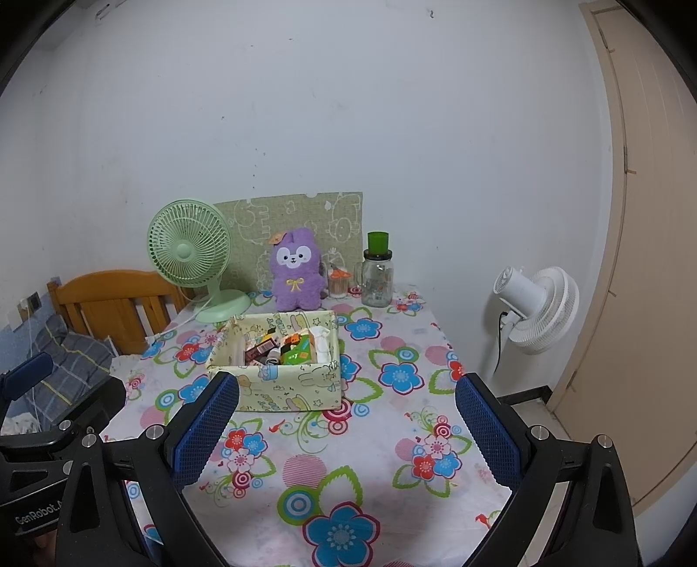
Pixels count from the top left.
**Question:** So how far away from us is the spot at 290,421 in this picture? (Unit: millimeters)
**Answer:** around 377 mm

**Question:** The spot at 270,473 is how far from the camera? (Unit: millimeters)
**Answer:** around 293 mm

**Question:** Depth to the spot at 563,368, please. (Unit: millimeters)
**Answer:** around 1039 mm

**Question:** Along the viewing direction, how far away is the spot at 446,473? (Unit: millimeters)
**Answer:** around 280 mm

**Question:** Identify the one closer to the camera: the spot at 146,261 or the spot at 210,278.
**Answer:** the spot at 210,278

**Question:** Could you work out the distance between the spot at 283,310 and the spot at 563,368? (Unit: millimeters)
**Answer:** around 1393 mm

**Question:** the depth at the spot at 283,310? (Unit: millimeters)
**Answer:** around 688 mm

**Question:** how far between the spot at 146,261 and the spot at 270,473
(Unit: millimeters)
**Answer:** around 828 mm

